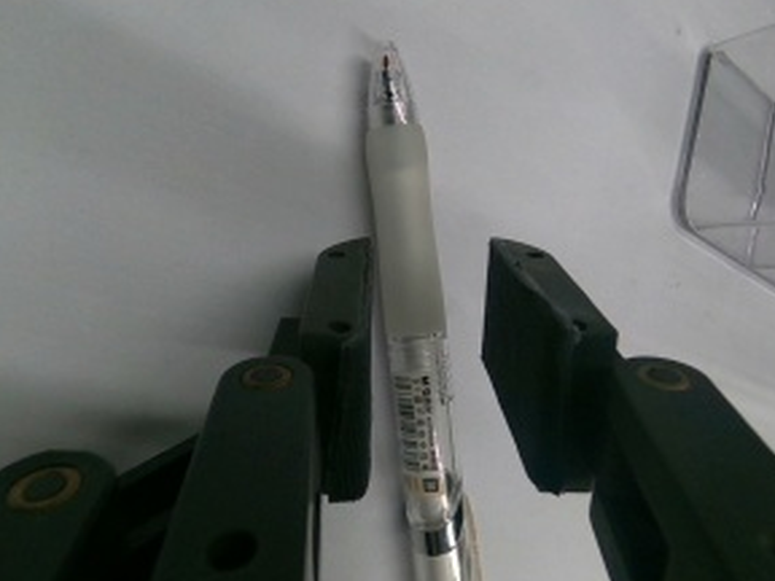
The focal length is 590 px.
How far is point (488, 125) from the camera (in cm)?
13.1
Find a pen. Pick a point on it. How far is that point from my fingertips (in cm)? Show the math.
Where the fingertips would meet: at (442, 295), depth ≈ 11.2 cm
Pen: at (442, 541), depth ≈ 11.4 cm
Ahead = object depth − fingertip depth = 11.4 − 11.2 = 0.2 cm
Right of the fingertips ≈ 0.0 cm
Down from the fingertips ≈ 4.8 cm
Total distance = √(ahead² + right² + down²) = √(0.2² + 0.0² + 4.8²) = 4.8 cm
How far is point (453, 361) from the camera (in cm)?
12.7
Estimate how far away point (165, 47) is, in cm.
9.4
